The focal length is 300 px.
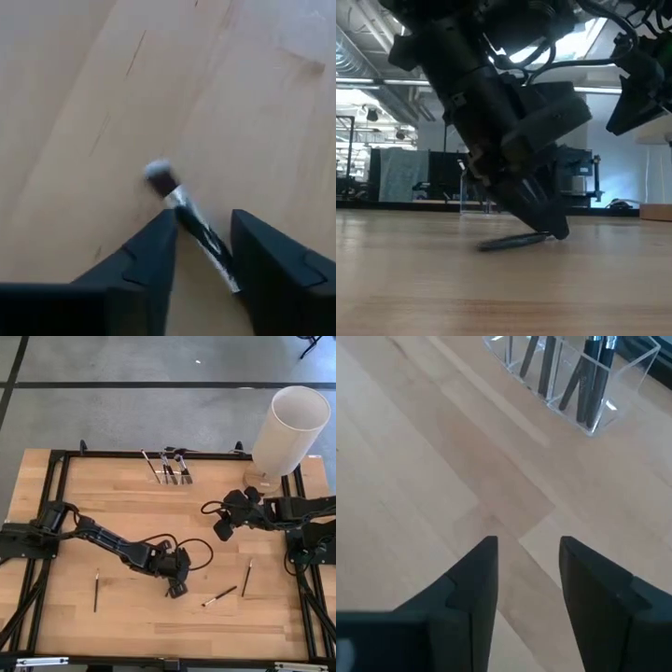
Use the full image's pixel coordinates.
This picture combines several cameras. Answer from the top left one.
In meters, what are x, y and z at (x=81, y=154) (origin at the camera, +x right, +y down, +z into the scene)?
(-0.030, -0.005, 0.106)

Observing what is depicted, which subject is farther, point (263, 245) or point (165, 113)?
point (165, 113)

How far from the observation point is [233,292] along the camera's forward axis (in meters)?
0.098

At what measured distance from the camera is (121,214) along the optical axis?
0.103 meters

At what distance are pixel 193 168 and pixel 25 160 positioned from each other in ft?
0.193

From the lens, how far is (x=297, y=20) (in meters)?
0.125

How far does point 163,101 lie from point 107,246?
0.055m

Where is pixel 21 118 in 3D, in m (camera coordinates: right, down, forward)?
(-0.053, -0.017, 0.107)

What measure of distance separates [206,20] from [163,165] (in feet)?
0.206

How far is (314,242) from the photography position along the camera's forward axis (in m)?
0.106

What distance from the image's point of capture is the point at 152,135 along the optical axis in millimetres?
110

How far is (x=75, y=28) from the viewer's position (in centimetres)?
11.6

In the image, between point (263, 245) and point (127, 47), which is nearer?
point (263, 245)

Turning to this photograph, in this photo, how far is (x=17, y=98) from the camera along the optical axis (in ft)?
0.357

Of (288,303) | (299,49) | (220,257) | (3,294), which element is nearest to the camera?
(3,294)

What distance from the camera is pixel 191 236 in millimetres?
102

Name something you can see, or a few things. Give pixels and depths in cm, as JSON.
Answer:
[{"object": "thin dark makeup brush", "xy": [172, 190], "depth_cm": 10.2}]
